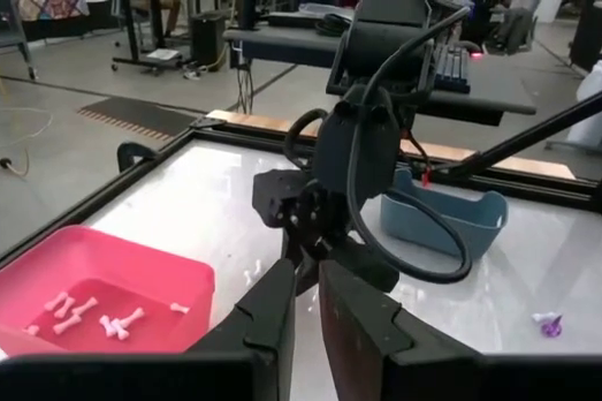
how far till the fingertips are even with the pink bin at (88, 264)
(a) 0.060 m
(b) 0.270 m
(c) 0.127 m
b
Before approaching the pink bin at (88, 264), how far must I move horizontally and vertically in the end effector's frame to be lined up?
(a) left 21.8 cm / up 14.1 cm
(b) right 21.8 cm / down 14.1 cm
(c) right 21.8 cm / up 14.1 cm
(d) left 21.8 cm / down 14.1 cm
d
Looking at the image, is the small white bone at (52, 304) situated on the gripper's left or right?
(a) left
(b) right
a
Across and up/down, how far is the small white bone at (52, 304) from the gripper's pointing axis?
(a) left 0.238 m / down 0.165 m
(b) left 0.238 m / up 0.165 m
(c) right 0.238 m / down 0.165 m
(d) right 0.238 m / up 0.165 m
a
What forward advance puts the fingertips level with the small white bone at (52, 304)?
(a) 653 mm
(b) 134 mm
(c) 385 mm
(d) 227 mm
d
